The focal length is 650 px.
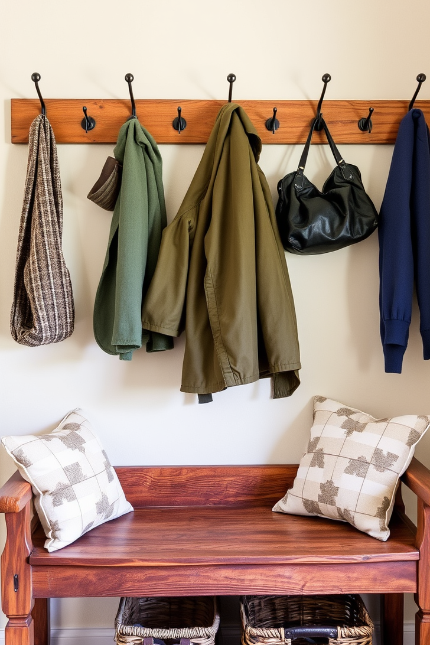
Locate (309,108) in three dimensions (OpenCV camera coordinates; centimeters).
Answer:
(30, -67, 207)

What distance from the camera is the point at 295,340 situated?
1.92m

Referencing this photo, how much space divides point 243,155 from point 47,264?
652 millimetres

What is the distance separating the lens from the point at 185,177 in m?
2.09

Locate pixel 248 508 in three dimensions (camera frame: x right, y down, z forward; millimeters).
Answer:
(109, 596, 2046)

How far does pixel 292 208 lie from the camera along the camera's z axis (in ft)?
6.43

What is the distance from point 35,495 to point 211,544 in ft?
1.67

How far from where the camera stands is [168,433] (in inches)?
82.6

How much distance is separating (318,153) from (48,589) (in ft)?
4.99

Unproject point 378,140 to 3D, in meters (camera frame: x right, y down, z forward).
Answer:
(0.52, -0.58, 2.08)

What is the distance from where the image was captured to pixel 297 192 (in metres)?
2.00

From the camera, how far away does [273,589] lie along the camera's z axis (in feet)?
5.51

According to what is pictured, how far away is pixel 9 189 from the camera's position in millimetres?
2066

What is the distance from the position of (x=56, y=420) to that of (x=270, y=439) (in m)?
0.70

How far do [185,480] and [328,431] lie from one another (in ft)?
1.59

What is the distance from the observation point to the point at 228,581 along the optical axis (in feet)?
5.49

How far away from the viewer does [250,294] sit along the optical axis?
184 cm

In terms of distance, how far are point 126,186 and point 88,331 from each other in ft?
1.61
